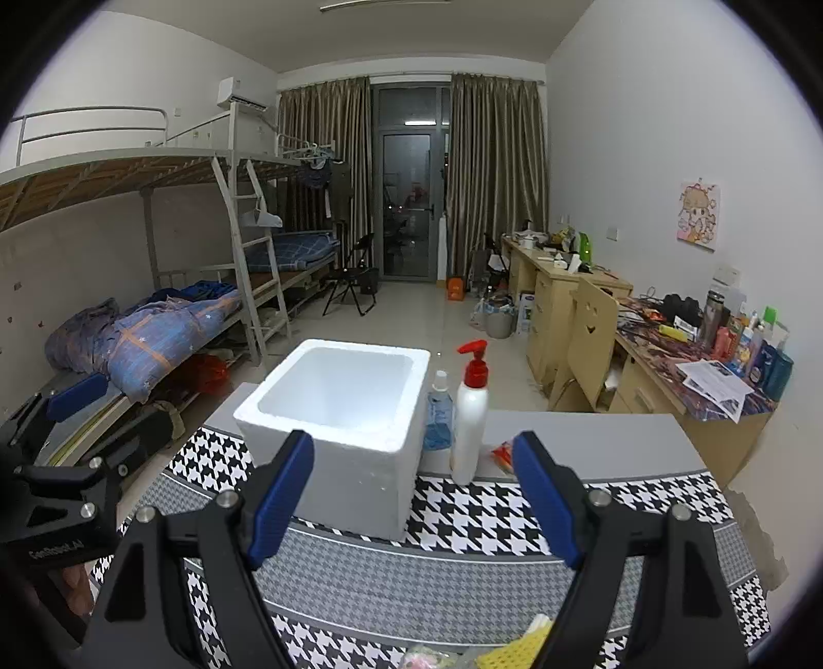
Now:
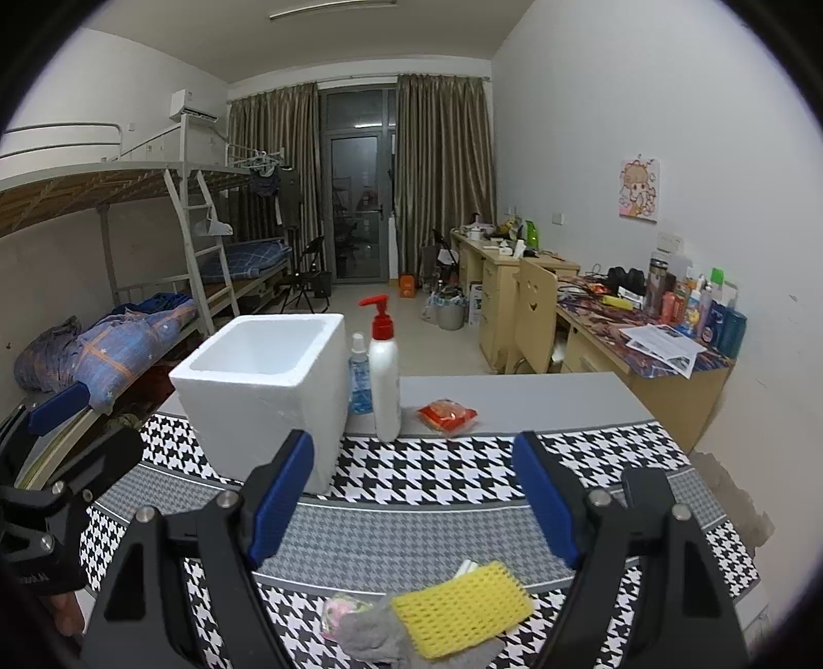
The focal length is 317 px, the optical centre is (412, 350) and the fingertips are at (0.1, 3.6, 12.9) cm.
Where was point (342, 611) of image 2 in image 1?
[423, 665]
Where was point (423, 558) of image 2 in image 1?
[497, 610]
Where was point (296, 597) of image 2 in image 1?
[369, 647]
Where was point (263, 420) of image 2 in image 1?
[350, 476]
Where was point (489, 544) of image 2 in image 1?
[558, 596]
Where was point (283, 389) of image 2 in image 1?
[379, 454]
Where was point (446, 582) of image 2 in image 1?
[522, 636]
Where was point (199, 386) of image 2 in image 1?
[270, 432]
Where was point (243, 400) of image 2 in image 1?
[330, 456]
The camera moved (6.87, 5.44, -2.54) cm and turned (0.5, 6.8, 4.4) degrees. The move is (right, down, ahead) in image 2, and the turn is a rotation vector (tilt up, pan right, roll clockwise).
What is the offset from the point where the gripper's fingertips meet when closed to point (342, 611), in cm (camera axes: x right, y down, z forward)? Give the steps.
Match in image 1: (423, 665)
Lens distortion: too large to triangulate
Depth by eye ≈ 19.4 cm
Right of the camera ≈ -5.8 cm
Down from the camera ≈ 22.0 cm
Offset = (right, down, depth) - fingertips = (-5.8, 22.0, 19.4) - (0.1, 3.6, 12.9) = (-5.9, 18.4, 6.5) cm
Between the fingers? no
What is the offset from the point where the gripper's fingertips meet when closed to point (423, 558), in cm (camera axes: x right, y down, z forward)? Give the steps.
Match in image 1: (497, 610)
Lens distortion: too large to triangulate
Depth by eye ≈ 26.8 cm
Right of the camera ≈ 1.1 cm
Down from the camera ≈ 20.9 cm
Offset = (right, down, depth) - fingertips = (1.1, 20.9, 26.8) - (0.1, 3.6, 12.9) = (1.0, 17.3, 13.9) cm
Between the fingers? no
